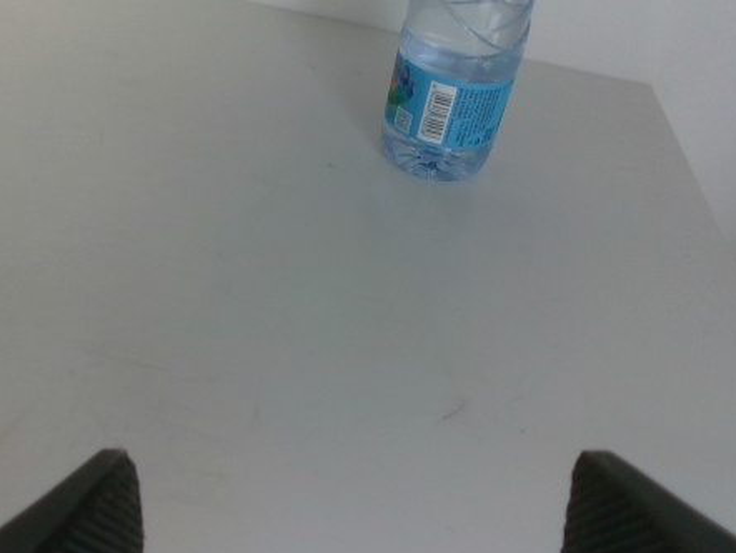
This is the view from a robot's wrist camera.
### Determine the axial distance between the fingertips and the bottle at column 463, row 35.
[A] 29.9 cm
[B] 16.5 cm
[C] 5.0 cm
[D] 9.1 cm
A

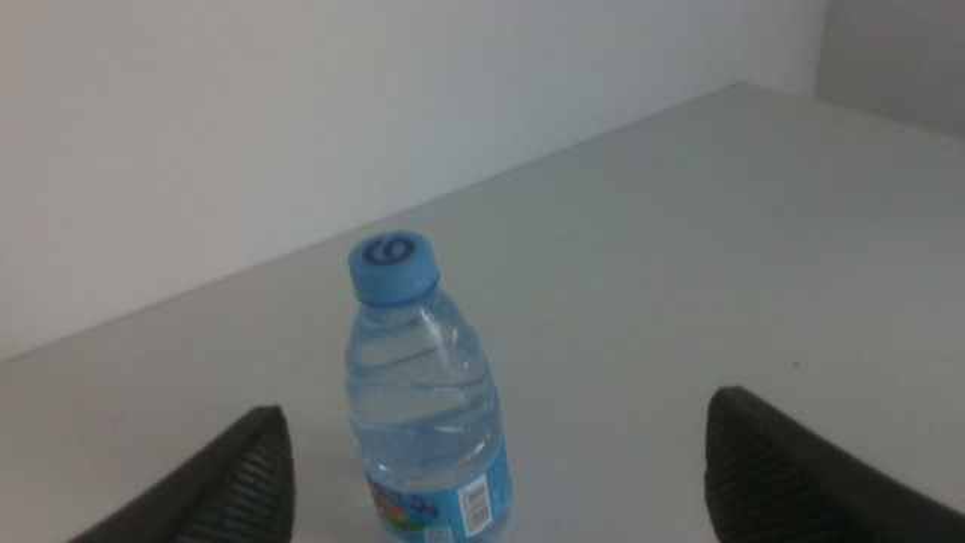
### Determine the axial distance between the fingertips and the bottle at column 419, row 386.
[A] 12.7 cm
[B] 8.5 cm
A

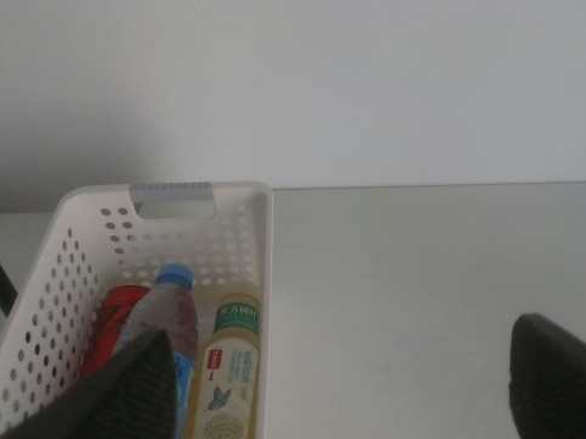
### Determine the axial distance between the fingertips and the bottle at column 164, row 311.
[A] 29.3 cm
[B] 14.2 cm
A

